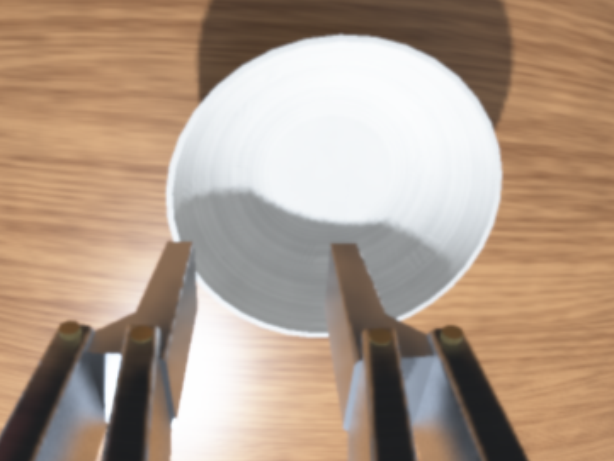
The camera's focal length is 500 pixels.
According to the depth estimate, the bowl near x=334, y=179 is 0.292 m from the camera.
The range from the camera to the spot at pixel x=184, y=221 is 0.259 m.
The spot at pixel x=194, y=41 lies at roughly 0.246 m from the camera.
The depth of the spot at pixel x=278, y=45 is 0.251 m.
